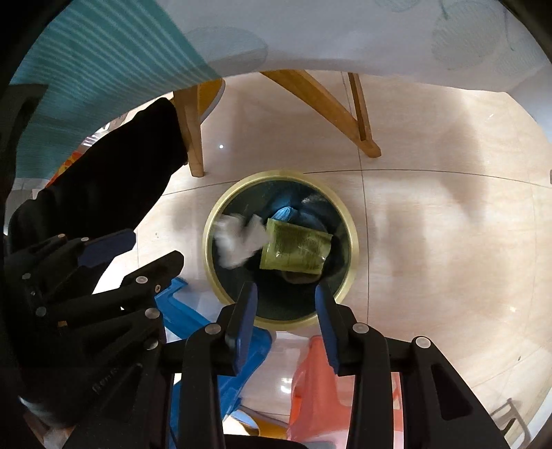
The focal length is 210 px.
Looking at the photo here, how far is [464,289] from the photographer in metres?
0.424

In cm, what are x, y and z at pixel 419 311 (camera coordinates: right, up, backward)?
(35.5, -19.4, -45.5)

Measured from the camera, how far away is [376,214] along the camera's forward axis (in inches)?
18.83

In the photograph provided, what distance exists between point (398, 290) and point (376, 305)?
0.228 ft

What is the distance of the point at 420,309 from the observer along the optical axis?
0.455m

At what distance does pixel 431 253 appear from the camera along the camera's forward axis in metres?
0.452

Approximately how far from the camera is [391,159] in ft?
1.541

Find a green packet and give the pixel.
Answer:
(294,250)

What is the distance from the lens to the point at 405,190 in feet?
1.527

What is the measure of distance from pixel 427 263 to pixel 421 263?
18mm

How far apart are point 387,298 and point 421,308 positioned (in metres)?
0.111

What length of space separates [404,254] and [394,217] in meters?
0.094

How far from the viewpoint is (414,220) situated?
46.1cm

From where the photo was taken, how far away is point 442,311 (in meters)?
0.443

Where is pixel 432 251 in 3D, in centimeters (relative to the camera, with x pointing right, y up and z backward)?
(38.1, -3.6, -45.1)
